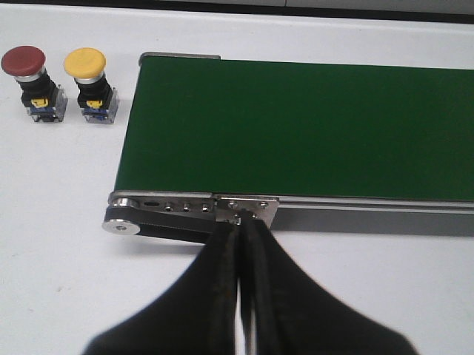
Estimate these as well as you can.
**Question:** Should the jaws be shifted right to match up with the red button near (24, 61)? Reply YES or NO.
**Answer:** NO

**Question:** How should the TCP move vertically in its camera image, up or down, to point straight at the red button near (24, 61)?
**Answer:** up

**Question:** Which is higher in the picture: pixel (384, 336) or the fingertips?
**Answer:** the fingertips

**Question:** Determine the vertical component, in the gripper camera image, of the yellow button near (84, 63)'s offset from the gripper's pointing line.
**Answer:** up by 3.8 cm

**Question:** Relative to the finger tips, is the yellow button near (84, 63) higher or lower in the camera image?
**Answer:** higher

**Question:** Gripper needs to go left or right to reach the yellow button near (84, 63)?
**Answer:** left

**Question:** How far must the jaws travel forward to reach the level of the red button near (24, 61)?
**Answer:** 25.7 cm

